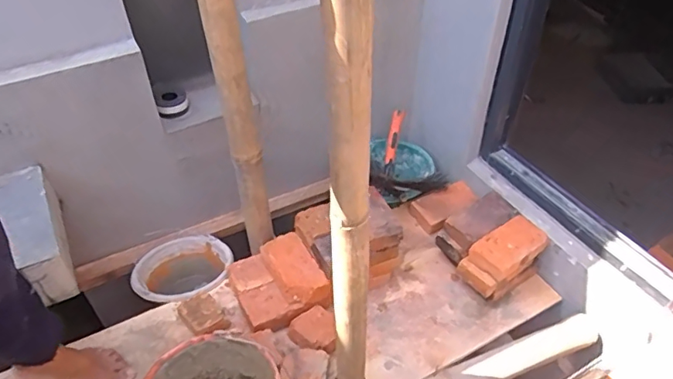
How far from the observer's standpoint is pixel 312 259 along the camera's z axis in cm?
122.8

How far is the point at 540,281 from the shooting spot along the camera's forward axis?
139.1 centimetres

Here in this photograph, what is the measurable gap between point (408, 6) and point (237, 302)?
87.5cm

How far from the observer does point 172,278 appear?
1503 millimetres

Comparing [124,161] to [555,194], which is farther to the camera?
[555,194]

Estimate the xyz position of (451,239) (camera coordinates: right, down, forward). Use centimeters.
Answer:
(29.3, 12.7, 132.7)

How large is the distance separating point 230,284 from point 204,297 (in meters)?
0.069

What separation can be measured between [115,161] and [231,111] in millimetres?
393

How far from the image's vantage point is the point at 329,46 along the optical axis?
21.57 inches

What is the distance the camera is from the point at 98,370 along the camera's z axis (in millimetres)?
1066

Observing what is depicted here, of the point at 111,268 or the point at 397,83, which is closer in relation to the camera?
the point at 111,268

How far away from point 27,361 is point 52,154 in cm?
43.9

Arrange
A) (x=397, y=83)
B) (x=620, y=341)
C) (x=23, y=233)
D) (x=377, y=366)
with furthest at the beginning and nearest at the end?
(x=397, y=83)
(x=620, y=341)
(x=377, y=366)
(x=23, y=233)

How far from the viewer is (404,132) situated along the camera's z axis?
1614 millimetres

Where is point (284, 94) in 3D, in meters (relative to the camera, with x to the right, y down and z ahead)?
(-0.157, -0.285, 1.563)

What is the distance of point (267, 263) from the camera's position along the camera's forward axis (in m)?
1.260

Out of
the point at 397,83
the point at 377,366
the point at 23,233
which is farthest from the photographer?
the point at 397,83

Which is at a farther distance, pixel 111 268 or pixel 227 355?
pixel 111 268

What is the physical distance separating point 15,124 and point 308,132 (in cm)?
76.3

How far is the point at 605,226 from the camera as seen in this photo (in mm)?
1278

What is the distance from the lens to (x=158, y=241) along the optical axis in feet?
4.571

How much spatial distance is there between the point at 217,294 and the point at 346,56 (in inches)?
33.60

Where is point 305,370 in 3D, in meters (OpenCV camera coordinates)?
(-0.064, 0.371, 1.068)
